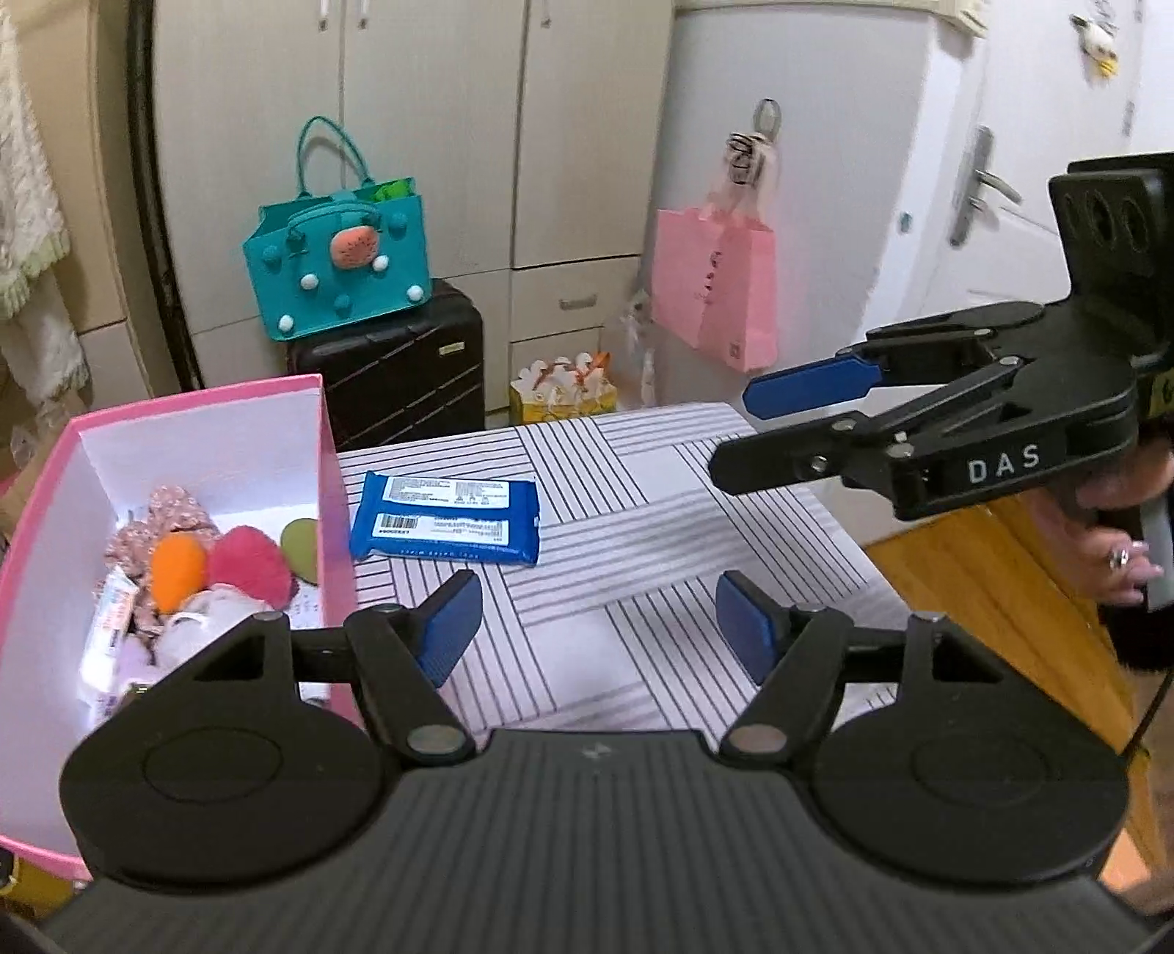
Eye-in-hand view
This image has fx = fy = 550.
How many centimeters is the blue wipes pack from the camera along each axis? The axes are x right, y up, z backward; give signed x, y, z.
-9.7, -4.3, -35.0
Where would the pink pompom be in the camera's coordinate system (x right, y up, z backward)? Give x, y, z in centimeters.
-20.2, -6.4, -27.0
